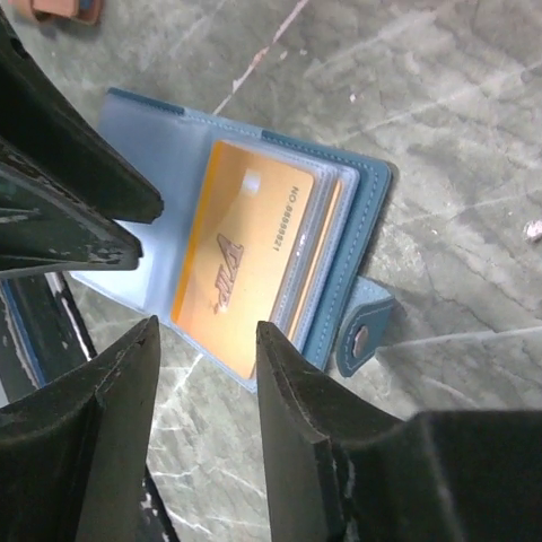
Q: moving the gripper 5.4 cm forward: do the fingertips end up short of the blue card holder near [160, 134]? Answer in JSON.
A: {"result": true}
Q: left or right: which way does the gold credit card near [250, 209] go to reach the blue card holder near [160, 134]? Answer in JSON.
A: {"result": "left"}
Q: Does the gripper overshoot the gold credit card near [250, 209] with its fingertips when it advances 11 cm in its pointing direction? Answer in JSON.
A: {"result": true}
